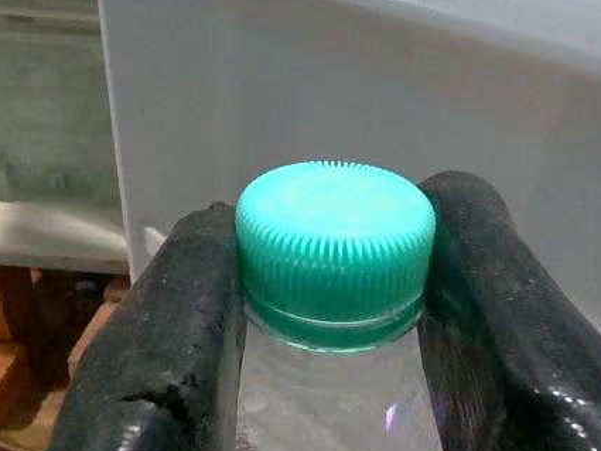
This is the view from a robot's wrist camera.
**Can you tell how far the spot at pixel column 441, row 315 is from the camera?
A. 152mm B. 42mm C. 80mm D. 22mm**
C

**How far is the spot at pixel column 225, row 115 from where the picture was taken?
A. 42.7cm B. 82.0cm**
A

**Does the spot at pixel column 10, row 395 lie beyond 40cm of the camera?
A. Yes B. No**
A

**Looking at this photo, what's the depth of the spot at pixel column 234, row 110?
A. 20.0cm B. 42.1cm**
B

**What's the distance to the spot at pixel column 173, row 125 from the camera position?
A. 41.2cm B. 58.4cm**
A

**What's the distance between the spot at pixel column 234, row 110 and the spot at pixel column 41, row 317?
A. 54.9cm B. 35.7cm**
A

